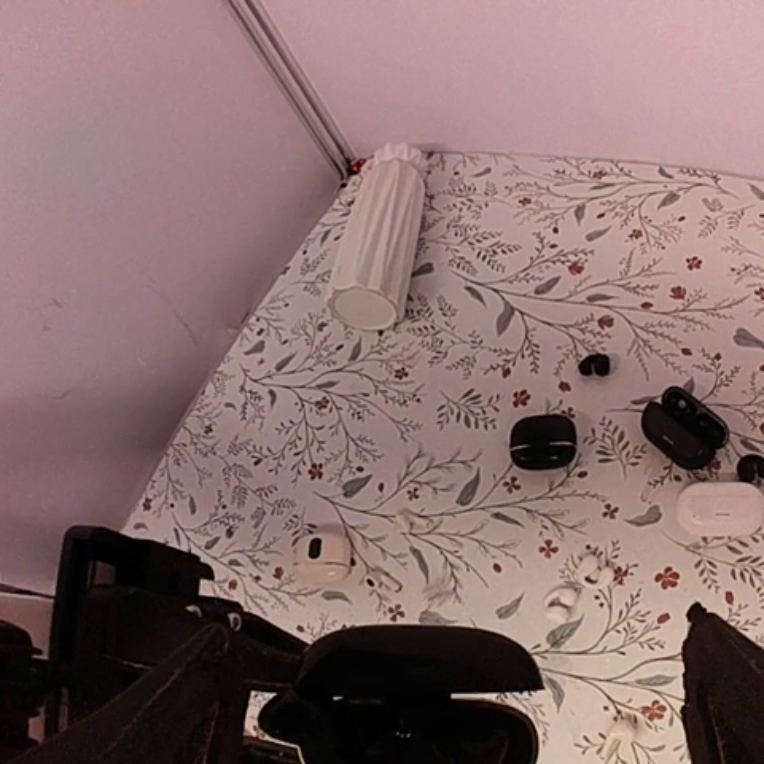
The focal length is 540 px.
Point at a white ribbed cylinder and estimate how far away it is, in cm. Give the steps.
Location: (378, 239)
Opposite edges: (344, 230), (416, 244)
Span in pixels = sqrt((416 - 344)^2 + (244 - 230)^2) = 73 px
Real span: about 7.9 cm
Distance = focal length * real span / span in pixels = 540 * 7.9 / 73 = 58.4 cm
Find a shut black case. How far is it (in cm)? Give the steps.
Location: (545, 441)
Opposite edges: (510, 442), (576, 442)
Span in pixels = 576 - 510 = 66 px
Real span: about 5.3 cm
Distance = focal length * real span / span in pixels = 540 * 5.3 / 66 = 43.4 cm
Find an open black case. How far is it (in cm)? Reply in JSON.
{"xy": [683, 424], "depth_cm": 38.5}
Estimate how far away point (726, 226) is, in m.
0.484
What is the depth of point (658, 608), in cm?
34.1
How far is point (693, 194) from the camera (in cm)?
52.0
